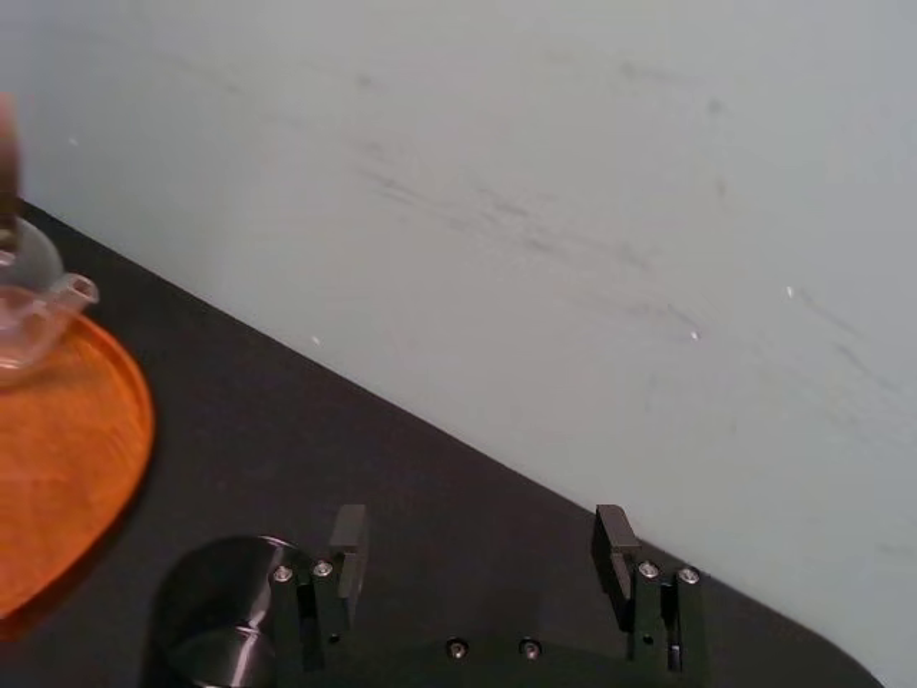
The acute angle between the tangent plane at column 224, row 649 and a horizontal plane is 11°.
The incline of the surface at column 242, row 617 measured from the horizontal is 85°.
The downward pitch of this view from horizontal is 24°.
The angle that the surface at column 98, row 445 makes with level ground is 1°.
